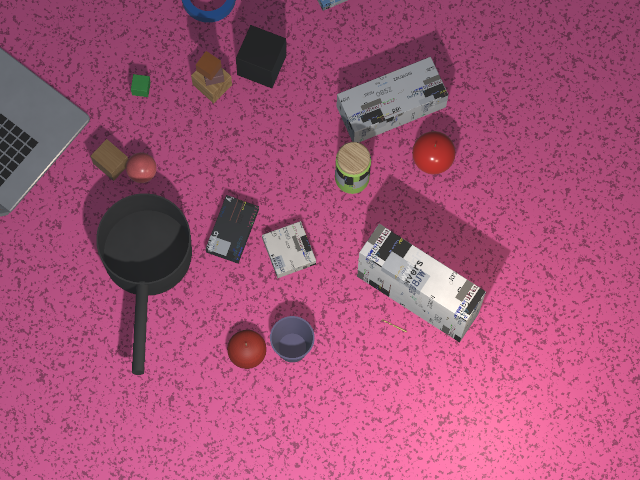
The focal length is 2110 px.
distance camera the pot @ (144,254)
A. 8.61 m
B. 2.61 m
C. 5.78 m
D. 3.88 m
D
distance camera the box @ (392,100)
A. 3.90 m
B. 2.41 m
A
How far do you reckon the pot @ (144,254) is from the box @ (392,100)?
A. 0.35 m
B. 0.23 m
C. 0.54 m
C
How far into the scene is the block @ (140,85), counting from the camera?
A. 8.29 m
B. 3.94 m
C. 0.89 m
D. 1.87 m
B
Depth to the ball @ (141,167), please.
A. 5.86 m
B. 3.88 m
B
At what distance from the camera does the point at (333,334) appear?
A. 7.24 m
B. 3.85 m
C. 13.61 m
B
Is the point at (366,87) more than 2 m from where the picture was taken?
A. No
B. Yes
B
